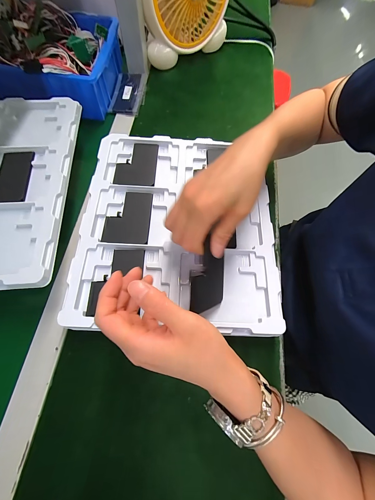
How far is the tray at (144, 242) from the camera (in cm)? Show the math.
Edges: (56, 318), (283, 318)
Actual span ≈ 35.4 cm
Apparent span = 283 - 56 = 227 px
Focal length ≈ 210 px
Distance = focal length * actual span / apparent span = 210 * 35.4 / 227 = 32.7 cm
